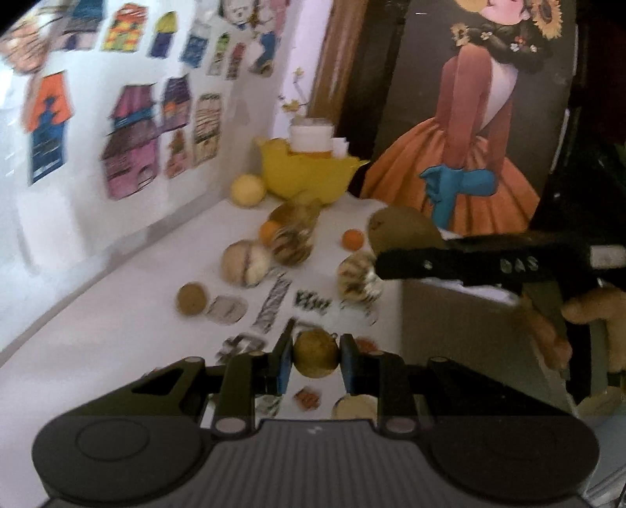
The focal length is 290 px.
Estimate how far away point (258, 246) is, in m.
0.291
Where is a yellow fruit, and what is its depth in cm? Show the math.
Location: (249, 191)
Endpoints: (230, 190), (266, 190)
Apparent size = 266 - 230 = 36 px
Real size ~ 6.0 cm
Distance from the camera = focal length * real size / apparent size = 290 * 6.0 / 36 = 48.3 cm
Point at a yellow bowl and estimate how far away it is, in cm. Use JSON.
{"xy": [288, 173], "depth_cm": 48.4}
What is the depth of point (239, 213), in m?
0.446
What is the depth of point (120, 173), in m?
0.218
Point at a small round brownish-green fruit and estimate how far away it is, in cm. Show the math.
Location: (316, 350)
Endpoints: (316, 328), (316, 378)
Apparent size = 378 - 328 = 50 px
Real size ~ 2.4 cm
Distance from the camera = focal length * real size / apparent size = 290 * 2.4 / 50 = 13.9 cm
